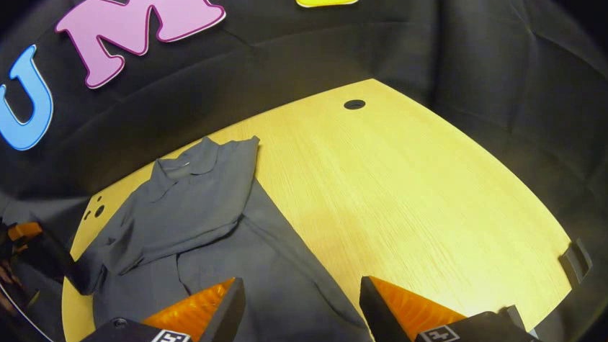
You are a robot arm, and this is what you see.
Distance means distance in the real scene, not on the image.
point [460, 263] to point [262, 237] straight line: 268 millimeters
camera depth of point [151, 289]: 270 millimeters
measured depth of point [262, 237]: 312 millimeters
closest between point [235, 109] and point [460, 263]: point [460, 263]
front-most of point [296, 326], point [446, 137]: point [296, 326]
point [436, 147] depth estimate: 368 millimeters
